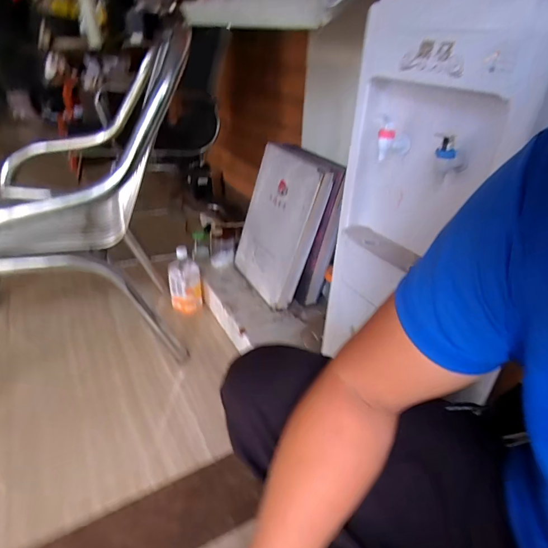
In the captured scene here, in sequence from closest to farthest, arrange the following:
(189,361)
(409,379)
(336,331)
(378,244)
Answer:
(409,379)
(378,244)
(336,331)
(189,361)

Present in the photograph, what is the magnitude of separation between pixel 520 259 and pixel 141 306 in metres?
0.859

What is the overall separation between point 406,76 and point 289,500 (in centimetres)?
52.7

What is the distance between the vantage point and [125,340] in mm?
1076

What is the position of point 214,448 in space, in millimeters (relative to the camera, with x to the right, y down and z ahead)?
(-130, 381, 856)

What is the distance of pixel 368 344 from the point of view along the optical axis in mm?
363

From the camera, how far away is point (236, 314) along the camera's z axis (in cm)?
111.2

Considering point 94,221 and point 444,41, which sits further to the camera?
point 94,221

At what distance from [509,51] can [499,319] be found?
0.336 m

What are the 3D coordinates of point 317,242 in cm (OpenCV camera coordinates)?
(12.4, -8.9, 112.1)

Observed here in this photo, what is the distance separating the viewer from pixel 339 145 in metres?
1.221

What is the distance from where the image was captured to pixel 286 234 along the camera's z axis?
1.093 meters

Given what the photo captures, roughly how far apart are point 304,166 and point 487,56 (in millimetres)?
605

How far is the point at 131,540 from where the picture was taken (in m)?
0.694

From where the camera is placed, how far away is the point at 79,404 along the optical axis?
3.185ft

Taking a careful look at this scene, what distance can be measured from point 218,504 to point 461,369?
0.641m

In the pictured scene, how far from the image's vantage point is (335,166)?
3.460 feet

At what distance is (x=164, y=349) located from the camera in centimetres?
105.6

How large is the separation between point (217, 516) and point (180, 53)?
33.64 inches

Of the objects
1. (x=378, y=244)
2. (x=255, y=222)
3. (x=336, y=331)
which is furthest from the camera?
(x=255, y=222)

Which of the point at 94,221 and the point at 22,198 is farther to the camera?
the point at 22,198

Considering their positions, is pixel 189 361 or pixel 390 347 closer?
pixel 390 347

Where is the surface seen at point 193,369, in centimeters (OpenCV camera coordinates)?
(-21.6, 25.5, 104.8)
